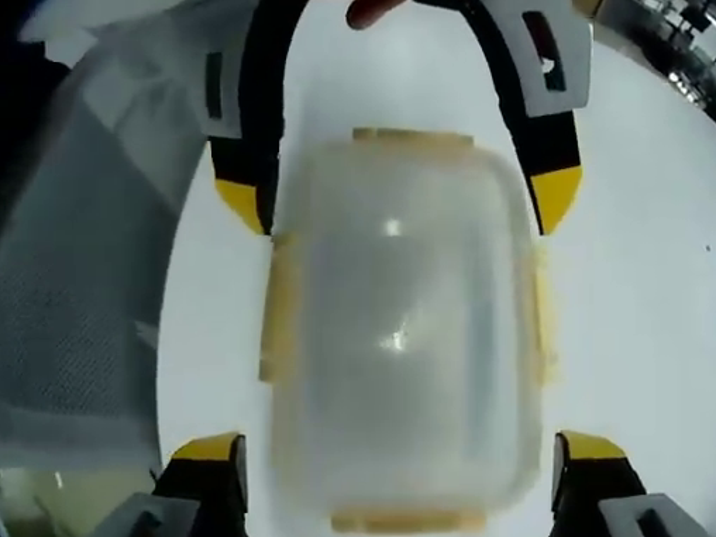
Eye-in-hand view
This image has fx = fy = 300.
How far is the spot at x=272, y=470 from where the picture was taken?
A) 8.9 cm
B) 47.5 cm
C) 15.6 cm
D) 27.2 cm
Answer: C
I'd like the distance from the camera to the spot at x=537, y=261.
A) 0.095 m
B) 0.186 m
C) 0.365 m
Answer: B
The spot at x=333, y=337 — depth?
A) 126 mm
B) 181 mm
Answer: B
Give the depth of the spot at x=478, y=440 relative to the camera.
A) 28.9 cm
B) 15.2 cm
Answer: B
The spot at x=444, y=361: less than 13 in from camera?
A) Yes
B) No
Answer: A
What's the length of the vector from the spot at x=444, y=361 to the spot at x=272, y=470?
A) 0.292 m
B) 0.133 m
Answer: B
